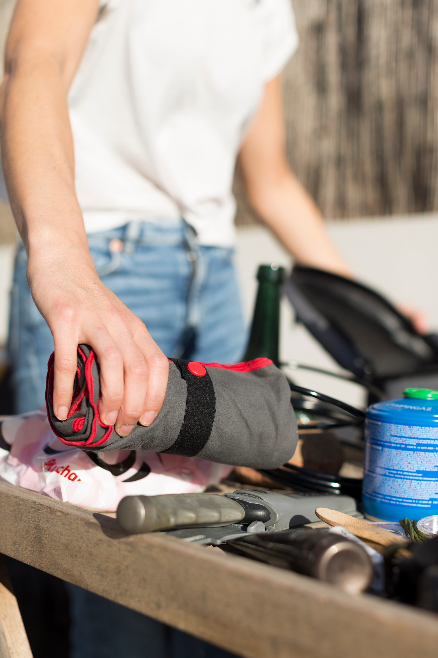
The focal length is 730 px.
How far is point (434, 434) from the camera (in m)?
0.669
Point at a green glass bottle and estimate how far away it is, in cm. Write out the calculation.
Location: (266, 315)
Opposite edges: (261, 356), (273, 262)
Size in the image = sqrt((273 - 261)^2 + (356 - 262)^2) = 95 px
True size ≈ 13.2 cm
Distance = focal length * true size / size in the image = 730 * 13.2 / 95 = 101.4 cm
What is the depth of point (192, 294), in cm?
116.3
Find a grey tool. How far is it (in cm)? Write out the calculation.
Location: (225, 512)
Opposite edges: (117, 516), (355, 507)
Size in the image = sqrt((355 - 117)^2 + (516 - 507)^2) = 238 px
True size ≈ 20.6 cm
Distance = focal length * true size / size in the image = 730 * 20.6 / 238 = 63.2 cm
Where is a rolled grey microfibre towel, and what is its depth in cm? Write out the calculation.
Location: (192, 414)
Opposite edges: (48, 408), (294, 418)
Size in the image = sqrt((294 - 48)^2 + (418 - 408)^2) = 246 px
True size ≈ 22.4 cm
Distance = focal length * true size / size in the image = 730 * 22.4 / 246 = 66.5 cm
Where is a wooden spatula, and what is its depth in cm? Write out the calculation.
Location: (358, 527)
Opposite edges: (314, 510), (405, 543)
Size in the image = sqrt((405 - 314)^2 + (543 - 510)^2) = 97 px
True size ≈ 8.4 cm
Distance = focal length * true size / size in the image = 730 * 8.4 / 97 = 63.2 cm
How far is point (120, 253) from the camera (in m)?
1.075
